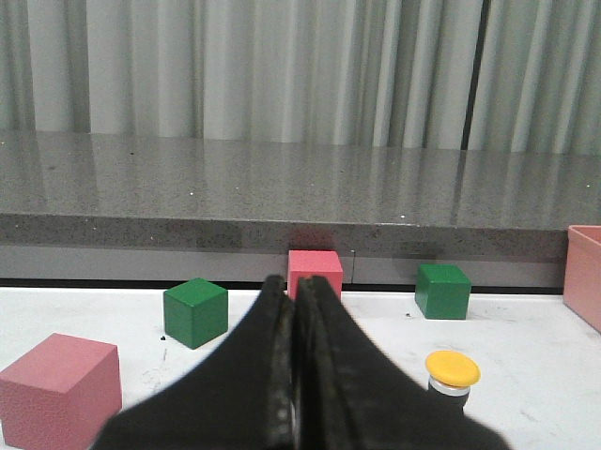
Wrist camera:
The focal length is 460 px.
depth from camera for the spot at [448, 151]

That's 118.5 centimeters.

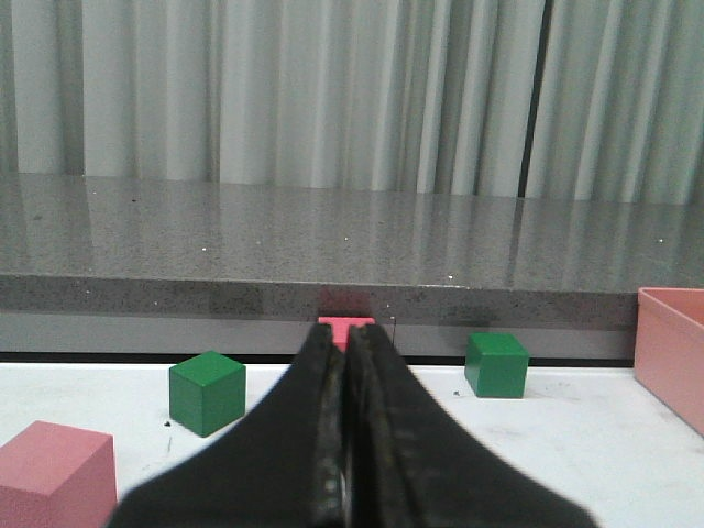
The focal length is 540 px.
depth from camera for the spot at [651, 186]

That's 130.0 centimeters.

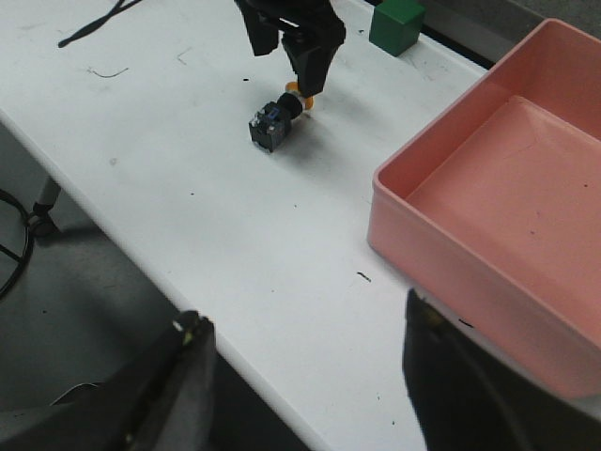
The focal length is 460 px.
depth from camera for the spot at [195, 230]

That's 45.3 centimeters.

